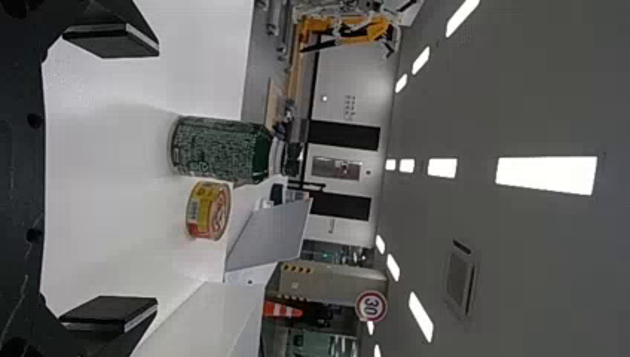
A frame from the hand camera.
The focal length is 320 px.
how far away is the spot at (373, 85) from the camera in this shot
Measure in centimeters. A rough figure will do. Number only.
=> 1094
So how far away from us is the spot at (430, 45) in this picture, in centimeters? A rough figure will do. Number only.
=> 706
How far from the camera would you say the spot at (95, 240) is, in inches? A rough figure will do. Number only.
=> 10
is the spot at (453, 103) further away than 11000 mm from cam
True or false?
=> False.
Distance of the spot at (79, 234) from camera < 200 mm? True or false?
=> False.
